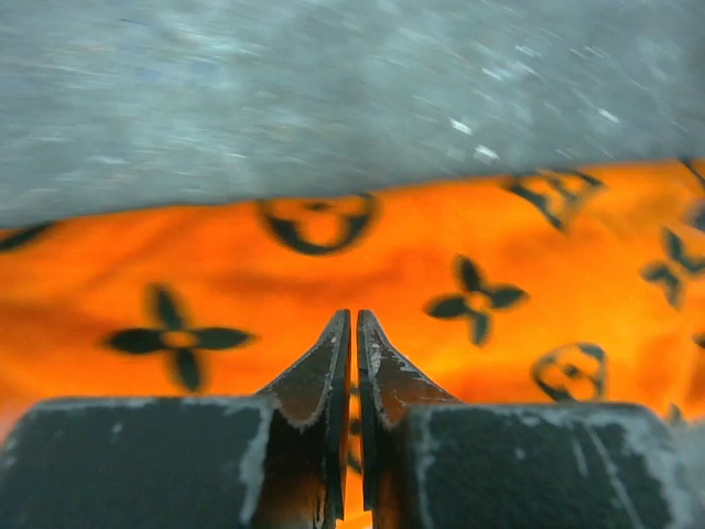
- the orange fabric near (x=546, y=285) left-right relation to gripper: Right
- fingertip plane to the orange fabric: 75 mm
